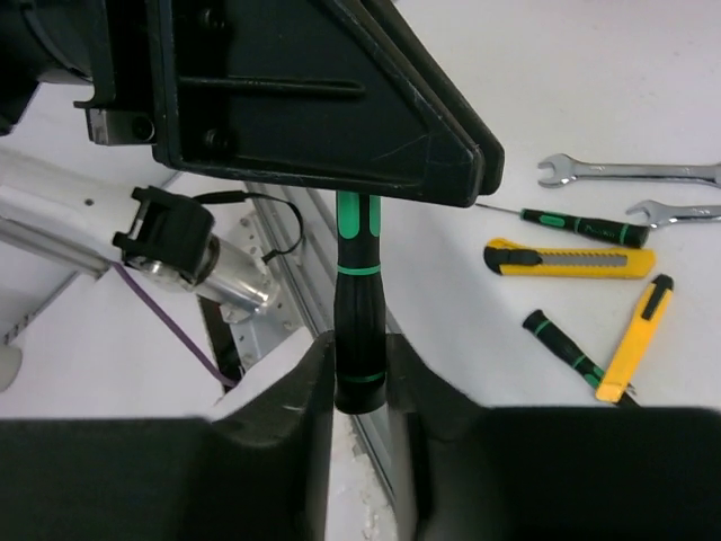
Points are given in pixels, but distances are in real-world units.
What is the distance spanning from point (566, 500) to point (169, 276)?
0.43 meters

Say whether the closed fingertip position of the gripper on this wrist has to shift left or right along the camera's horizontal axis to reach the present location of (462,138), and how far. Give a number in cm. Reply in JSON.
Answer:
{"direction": "right", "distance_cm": 2.7}

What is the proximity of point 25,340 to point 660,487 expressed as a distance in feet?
3.37

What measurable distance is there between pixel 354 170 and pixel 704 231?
0.31 metres

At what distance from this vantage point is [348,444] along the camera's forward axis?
1.267ft

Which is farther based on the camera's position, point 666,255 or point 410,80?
point 666,255

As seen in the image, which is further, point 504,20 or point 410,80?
point 504,20

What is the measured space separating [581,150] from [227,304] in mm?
390

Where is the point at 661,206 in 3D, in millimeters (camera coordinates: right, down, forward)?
(225, -51, 333)

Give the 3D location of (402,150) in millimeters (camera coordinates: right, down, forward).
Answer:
(10, -33, 118)

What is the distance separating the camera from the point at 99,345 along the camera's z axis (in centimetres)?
67.2

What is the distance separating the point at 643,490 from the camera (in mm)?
31

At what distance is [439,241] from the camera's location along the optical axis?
0.43 meters

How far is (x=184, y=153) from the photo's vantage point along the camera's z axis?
131 mm

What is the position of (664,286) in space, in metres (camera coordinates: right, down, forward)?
(0.210, 0.009, 0.309)

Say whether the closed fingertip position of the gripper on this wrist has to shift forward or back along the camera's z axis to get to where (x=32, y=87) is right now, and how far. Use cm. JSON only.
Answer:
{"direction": "forward", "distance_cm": 4.7}

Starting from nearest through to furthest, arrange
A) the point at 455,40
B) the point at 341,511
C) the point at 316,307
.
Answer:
the point at 341,511 → the point at 316,307 → the point at 455,40

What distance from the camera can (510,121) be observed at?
0.44 metres

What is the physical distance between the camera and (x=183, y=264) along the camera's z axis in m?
0.40

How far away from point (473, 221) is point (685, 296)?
17.7 centimetres

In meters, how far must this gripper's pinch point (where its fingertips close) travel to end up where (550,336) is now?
0.23

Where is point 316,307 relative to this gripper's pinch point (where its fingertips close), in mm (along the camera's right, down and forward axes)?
(-54, 14, 345)

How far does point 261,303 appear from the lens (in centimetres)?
49.5

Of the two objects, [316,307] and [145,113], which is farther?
[316,307]

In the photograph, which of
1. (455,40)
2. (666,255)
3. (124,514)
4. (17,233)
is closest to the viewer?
(124,514)

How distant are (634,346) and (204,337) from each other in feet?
1.50

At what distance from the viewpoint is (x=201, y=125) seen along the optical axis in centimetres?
13.2
